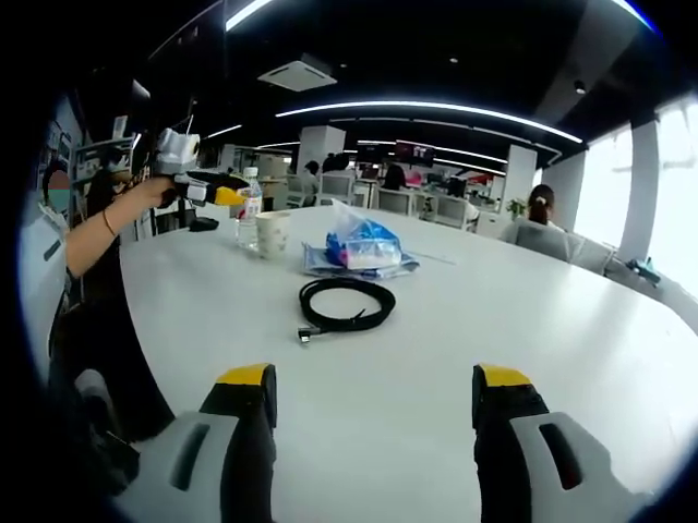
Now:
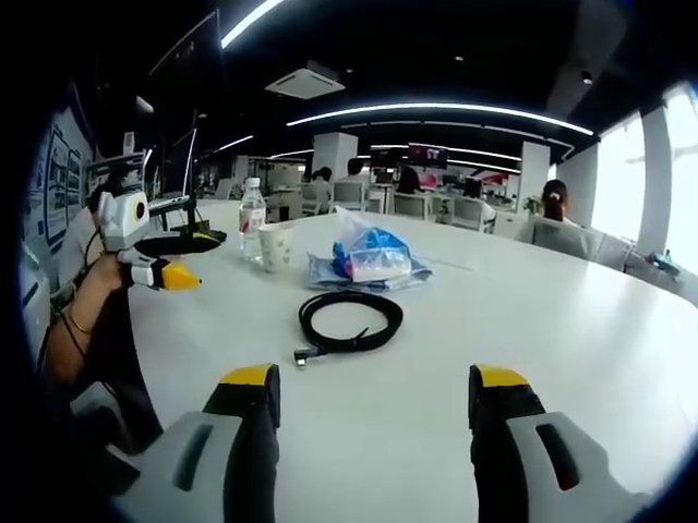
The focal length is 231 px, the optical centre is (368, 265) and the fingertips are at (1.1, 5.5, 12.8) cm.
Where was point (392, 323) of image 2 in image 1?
[385, 307]
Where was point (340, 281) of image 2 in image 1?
[334, 269]
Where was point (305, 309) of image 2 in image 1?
[305, 293]
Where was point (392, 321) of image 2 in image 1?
[385, 305]
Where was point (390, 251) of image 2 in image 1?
[383, 242]
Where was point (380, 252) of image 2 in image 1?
[373, 242]
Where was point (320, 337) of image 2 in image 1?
[319, 317]
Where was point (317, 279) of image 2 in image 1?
[312, 266]
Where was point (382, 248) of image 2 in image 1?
[375, 240]
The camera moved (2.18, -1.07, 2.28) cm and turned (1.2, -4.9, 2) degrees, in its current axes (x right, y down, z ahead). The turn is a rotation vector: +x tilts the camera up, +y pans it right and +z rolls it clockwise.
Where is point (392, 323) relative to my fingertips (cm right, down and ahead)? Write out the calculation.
Match in image 1: (385, 307)
Lens distortion: small
With the camera's turn undone = (385, 307) rotated by (-1.2, 4.9, -2) degrees = (407, 312)
Parallax in x = 407 - 392 = 15 px
Pixels from centre = 407 - 368 = 39 px
Depth = (focal length * move right - pixels from centre * move ahead) / parallax = (231 * 2.18 - 39 * 2.28) / 15 = (503.58 - 88.92) / 15 = 414.66 / 15 = 27.6 cm
Right of the camera = (x - centre x) * depth / focal length = (392 - 368) * 27.6 / 231 = 2.9 cm
Down from the camera = (y - centre y) * depth / focal length = (323 - 265) * 27.6 / 231 = 6.9 cm
Offset = (right, down, depth) - fingertips = (2.9, 6.9, 27.6) - (1.1, 5.5, 12.8) = (1.8, 1.4, 14.8) cm
Would closing now pinch that exact spot? no
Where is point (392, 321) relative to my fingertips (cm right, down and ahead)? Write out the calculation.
Match in image 1: (385, 305)
Lens distortion: small
With the camera's turn undone = (385, 305) rotated by (-1.2, 4.9, -2) degrees = (407, 309)
Parallax in x = 407 - 392 = 15 px
Pixels from centre = 407 - 368 = 39 px
Depth = (focal length * move right - pixels from centre * move ahead) / parallax = (231 * 2.18 - 39 * 2.28) / 15 = (503.58 - 88.92) / 15 = 414.66 / 15 = 27.6 cm
Right of the camera = (x - centre x) * depth / focal length = (392 - 368) * 27.6 / 231 = 2.9 cm
Down from the camera = (y - centre y) * depth / focal length = (321 - 265) * 27.6 / 231 = 6.7 cm
Offset = (right, down, depth) - fingertips = (2.9, 6.7, 27.6) - (1.1, 5.5, 12.8) = (1.8, 1.2, 14.8) cm
Would closing now pinch that exact spot? no
